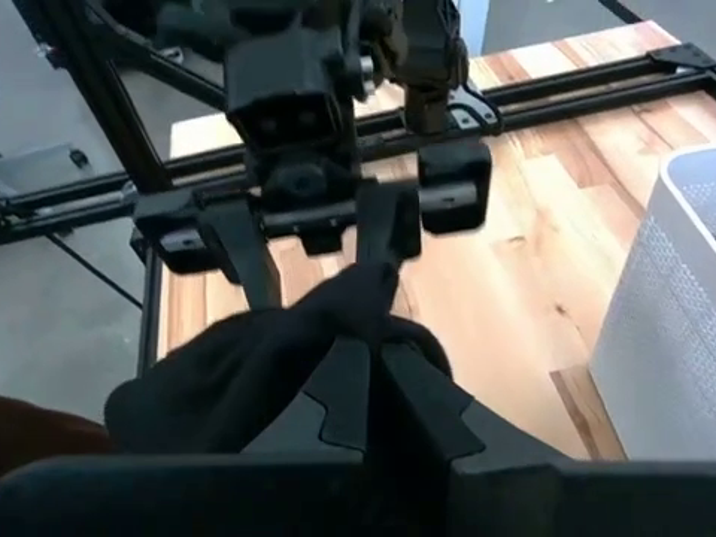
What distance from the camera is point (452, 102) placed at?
25.30 inches

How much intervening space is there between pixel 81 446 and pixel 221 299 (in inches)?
23.78

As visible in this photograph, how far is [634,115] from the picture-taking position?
2.112 ft

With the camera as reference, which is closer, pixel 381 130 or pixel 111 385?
pixel 381 130

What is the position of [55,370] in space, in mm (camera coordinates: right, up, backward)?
(-860, -291, -1310)

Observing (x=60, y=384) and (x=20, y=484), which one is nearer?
(x=20, y=484)

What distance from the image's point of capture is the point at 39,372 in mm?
1310

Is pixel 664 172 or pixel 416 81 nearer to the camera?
pixel 664 172

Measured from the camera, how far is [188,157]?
653 mm

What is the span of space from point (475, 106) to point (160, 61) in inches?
15.19

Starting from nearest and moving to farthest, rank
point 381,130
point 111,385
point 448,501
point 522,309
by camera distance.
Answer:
point 448,501, point 522,309, point 381,130, point 111,385

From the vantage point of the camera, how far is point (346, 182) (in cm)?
23.9

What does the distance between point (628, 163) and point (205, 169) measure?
20.93 inches

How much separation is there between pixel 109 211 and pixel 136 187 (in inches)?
2.12

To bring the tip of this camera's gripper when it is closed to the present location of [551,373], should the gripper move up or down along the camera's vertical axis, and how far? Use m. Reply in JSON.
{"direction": "down", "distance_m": 0.075}

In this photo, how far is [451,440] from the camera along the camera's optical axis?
0.063 metres

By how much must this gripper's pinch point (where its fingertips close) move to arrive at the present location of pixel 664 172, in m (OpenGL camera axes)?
(0.168, 0.073, -0.172)

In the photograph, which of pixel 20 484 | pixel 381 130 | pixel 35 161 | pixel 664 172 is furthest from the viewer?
pixel 35 161

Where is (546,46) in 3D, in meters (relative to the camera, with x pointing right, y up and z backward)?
(0.288, 0.340, -0.762)

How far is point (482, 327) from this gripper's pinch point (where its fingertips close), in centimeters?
38.7

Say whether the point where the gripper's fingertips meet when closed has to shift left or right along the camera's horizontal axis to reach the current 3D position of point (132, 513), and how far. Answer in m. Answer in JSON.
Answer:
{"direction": "left", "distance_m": 0.020}

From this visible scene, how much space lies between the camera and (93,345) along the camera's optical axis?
4.436 feet

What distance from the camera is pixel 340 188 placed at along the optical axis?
0.787 ft

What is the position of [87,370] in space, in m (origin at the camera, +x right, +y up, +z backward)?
(-0.762, -0.288, -1.303)

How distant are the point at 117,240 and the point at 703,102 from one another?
1584 millimetres

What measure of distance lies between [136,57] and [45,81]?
237.5 centimetres

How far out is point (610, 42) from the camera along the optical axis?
75.2 cm
